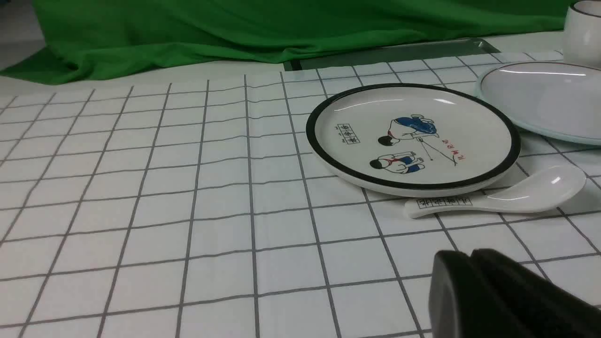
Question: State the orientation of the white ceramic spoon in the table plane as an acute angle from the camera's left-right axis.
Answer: about 8°

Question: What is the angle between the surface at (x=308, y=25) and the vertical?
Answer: about 5°

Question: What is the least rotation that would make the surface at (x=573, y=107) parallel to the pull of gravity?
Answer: about 84°

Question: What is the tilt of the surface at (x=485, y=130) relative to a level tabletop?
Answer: about 29°

